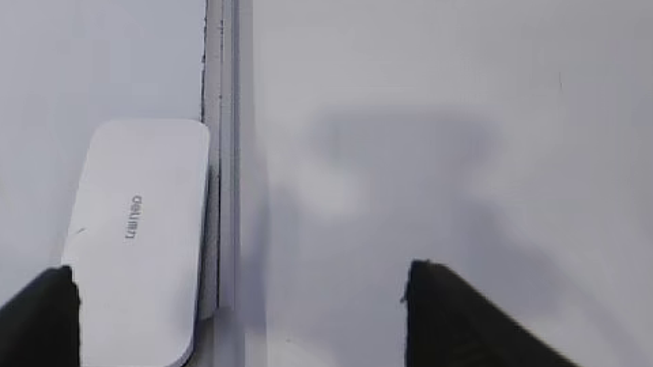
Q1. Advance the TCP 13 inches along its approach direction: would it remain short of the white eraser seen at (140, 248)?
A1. no

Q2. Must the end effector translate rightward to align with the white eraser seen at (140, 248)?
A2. no

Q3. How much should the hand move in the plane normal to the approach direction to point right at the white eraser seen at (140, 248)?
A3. left by 1.6 inches; down by 3.3 inches

